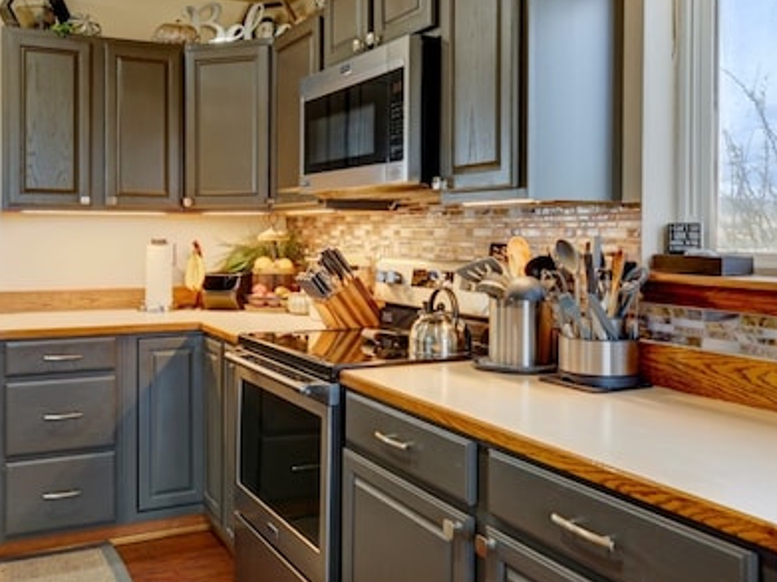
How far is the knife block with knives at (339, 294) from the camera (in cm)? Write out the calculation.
Opposite edges: (322, 251), (376, 328)
Real size ≈ 34.3 cm
Size in the image = sqrt((376 - 322)^2 + (328 - 251)^2) = 94 px
Focal length ≈ 810 px
Depth = focal length * real size / size in the image = 810 * 34.3 / 94 = 295.6 cm
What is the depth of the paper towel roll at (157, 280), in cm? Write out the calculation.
Opposite edges: (159, 238), (159, 312)
Real size ≈ 33.1 cm
Size in the image = 312 - 238 = 74 px
Depth = focal length * real size / size in the image = 810 * 33.1 / 74 = 362.3 cm
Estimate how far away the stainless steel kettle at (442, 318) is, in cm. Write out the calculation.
Opposite edges: (439, 285), (439, 360)
Real size ≈ 21.2 cm
Size in the image = 360 - 285 = 75 px
Depth = focal length * real size / size in the image = 810 * 21.2 / 75 = 229.0 cm
